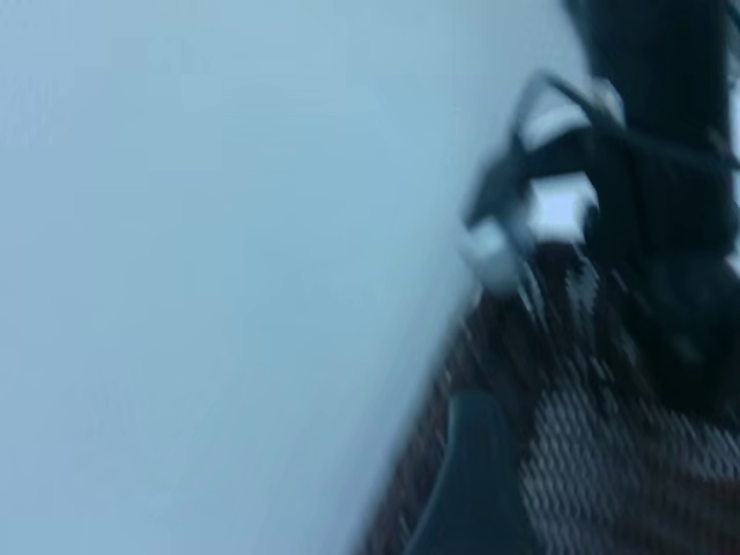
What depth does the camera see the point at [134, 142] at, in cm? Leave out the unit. 52.3
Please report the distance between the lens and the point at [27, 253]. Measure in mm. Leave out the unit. 477
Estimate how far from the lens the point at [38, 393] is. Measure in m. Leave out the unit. 0.461
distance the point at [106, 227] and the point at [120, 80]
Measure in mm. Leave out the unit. 115
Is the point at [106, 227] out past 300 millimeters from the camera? Yes
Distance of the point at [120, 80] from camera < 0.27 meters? No
